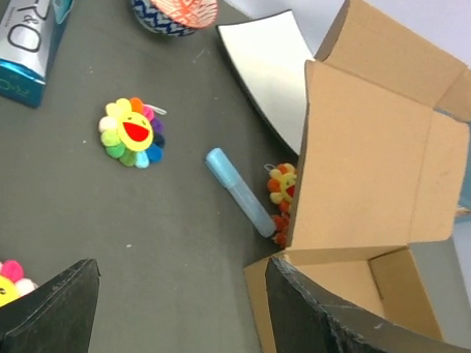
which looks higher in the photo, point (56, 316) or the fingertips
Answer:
The fingertips.
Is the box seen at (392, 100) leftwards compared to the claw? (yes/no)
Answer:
No.
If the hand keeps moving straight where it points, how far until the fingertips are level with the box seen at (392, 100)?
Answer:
0.314 m.
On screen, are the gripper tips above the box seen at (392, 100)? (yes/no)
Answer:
No.
